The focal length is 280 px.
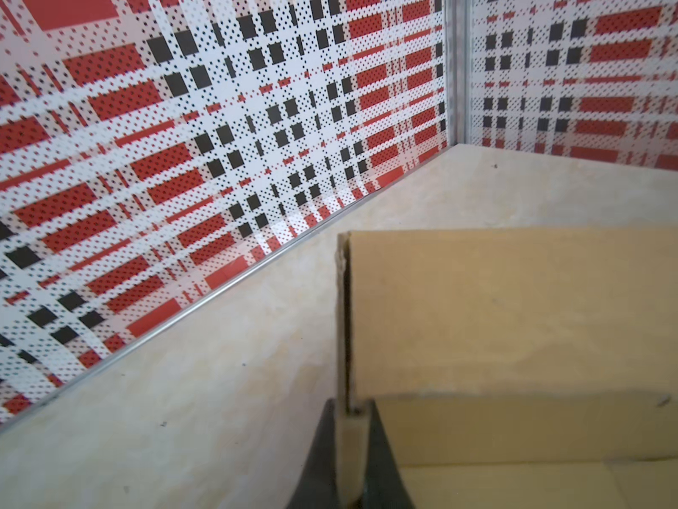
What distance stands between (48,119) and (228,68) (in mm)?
196

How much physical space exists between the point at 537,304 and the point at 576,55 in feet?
1.906

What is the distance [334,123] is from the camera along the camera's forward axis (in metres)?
0.496

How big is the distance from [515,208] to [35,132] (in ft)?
1.845

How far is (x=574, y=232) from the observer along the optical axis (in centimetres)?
8.1

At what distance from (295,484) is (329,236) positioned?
305 mm

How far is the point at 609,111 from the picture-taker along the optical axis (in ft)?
1.433

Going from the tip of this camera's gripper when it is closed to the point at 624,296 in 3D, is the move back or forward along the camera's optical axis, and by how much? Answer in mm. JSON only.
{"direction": "back", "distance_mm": 26}

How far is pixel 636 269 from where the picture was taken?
0.073 metres

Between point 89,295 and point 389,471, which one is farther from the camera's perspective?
point 89,295

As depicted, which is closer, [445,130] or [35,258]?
[35,258]

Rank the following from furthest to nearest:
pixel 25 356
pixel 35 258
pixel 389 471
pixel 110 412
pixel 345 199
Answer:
pixel 345 199
pixel 25 356
pixel 35 258
pixel 110 412
pixel 389 471

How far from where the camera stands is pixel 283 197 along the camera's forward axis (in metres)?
0.496

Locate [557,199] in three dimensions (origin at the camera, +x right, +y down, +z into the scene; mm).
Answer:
(300, -70, 381)

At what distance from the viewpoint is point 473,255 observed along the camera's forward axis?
0.077m

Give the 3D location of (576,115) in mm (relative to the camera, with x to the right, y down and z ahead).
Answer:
(406, -223, 472)

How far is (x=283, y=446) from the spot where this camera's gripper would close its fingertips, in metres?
0.177

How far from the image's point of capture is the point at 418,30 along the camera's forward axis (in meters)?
0.514

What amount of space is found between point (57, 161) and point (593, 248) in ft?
1.484

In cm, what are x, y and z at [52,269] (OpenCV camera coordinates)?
(-33.5, 1.7, 34.9)

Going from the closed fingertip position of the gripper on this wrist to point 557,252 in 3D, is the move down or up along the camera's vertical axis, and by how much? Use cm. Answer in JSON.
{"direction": "up", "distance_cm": 5.0}

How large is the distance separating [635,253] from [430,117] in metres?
0.603

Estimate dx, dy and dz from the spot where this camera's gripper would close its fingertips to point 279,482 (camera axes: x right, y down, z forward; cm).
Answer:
(-4.7, 10.9, 12.3)

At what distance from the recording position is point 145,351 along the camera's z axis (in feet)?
1.182

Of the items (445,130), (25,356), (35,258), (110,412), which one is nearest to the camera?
(110,412)

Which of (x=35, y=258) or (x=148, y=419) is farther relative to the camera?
(x=35, y=258)

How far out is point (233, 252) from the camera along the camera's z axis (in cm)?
47.7
